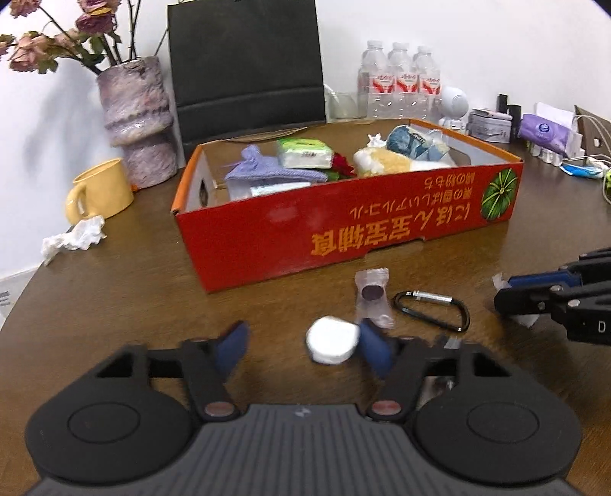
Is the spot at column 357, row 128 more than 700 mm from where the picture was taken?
Nope.
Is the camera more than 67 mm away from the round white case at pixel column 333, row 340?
Yep.
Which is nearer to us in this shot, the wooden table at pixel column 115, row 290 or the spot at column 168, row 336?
The spot at column 168, row 336.
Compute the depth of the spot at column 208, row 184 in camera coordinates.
~328 mm.
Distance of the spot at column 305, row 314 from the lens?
~186 mm.
